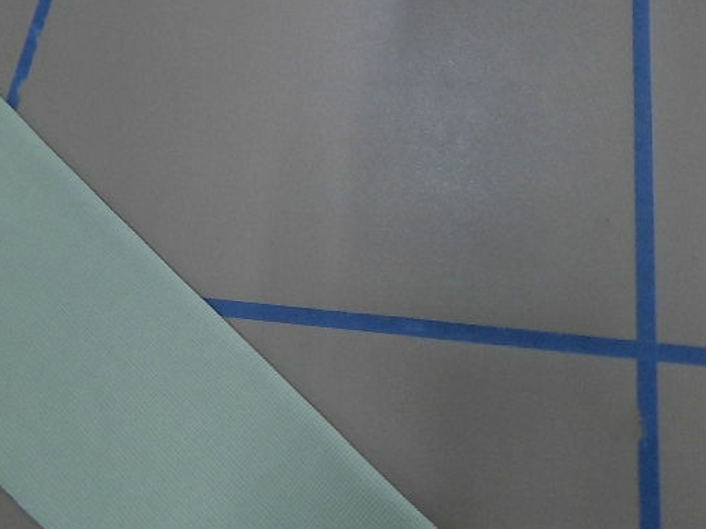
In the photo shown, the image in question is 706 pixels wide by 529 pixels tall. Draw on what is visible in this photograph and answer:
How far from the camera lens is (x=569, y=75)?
38.8 cm

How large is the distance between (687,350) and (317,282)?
20.1 centimetres

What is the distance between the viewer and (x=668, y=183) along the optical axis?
14.39 inches

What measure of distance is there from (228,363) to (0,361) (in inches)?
5.38

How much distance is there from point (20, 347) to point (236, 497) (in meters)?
0.157

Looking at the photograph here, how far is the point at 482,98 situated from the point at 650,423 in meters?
0.204

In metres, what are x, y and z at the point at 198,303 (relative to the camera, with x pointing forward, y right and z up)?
(0.369, -0.090, -0.022)

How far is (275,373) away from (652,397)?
0.652 feet

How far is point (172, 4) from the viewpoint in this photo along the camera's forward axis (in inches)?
16.90

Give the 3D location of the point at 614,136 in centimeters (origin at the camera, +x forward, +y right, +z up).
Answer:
(37.6, 15.3, 7.5)

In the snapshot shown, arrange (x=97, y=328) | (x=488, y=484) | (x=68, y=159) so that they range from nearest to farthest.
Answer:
(x=488, y=484) < (x=97, y=328) < (x=68, y=159)

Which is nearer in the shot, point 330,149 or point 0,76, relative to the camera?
point 330,149

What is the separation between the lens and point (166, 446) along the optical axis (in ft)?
1.144

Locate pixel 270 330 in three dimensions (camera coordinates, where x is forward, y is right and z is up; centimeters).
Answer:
(36.2, -4.7, -3.8)

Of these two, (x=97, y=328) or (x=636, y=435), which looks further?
(x=97, y=328)

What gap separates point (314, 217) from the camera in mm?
378

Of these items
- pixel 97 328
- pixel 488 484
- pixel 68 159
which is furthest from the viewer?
pixel 68 159

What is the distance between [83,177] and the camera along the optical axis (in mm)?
399

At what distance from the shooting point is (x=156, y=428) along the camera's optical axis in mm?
352

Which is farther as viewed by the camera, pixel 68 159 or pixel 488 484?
pixel 68 159

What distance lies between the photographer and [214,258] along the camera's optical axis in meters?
0.376

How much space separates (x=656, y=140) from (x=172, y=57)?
307 mm

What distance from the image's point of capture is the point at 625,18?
39.6 centimetres
